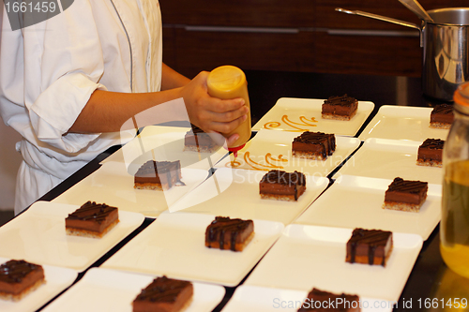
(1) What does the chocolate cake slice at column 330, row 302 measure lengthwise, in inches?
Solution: 2.5 in.
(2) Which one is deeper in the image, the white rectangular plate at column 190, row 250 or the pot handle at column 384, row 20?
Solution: The pot handle.
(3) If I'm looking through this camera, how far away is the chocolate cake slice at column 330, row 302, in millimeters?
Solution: 947 mm.
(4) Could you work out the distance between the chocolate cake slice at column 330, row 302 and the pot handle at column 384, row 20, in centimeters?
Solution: 72.3 cm.
